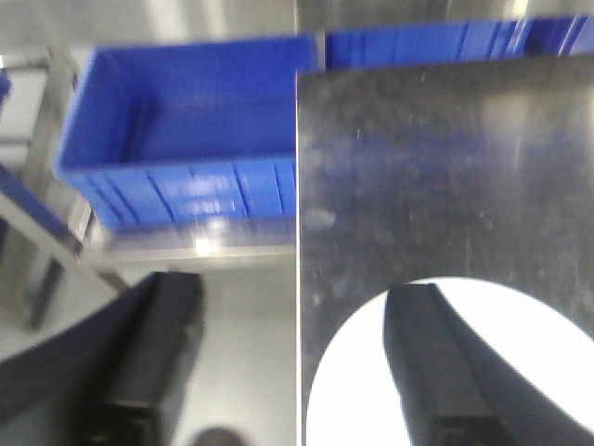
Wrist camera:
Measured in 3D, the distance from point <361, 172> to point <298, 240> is 82 mm.
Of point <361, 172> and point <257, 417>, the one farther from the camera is point <257, 417>.
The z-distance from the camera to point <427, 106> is 421 mm.
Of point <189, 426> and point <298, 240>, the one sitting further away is point <189, 426>.
